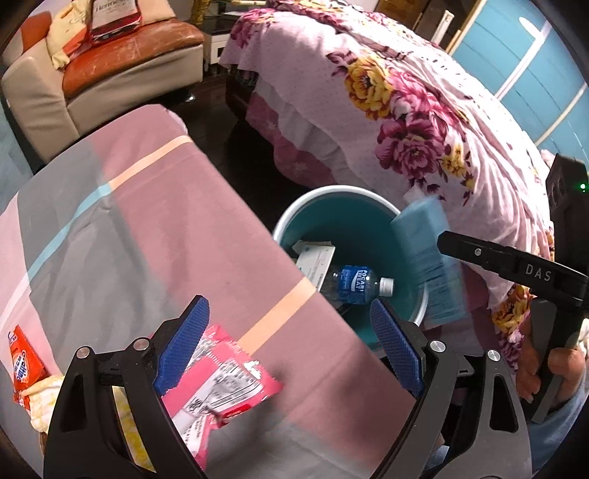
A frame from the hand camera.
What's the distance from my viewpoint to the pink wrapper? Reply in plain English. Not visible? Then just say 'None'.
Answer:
11.7cm.
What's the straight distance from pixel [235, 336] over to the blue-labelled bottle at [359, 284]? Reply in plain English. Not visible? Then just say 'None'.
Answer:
Looks like 23.3cm.
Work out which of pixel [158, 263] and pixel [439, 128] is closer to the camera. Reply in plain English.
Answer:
Pixel [158, 263], by the look of it.
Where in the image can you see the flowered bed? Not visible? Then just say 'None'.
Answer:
[405, 122]
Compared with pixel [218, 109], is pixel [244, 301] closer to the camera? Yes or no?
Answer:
yes
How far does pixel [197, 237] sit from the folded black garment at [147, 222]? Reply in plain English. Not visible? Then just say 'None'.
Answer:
None
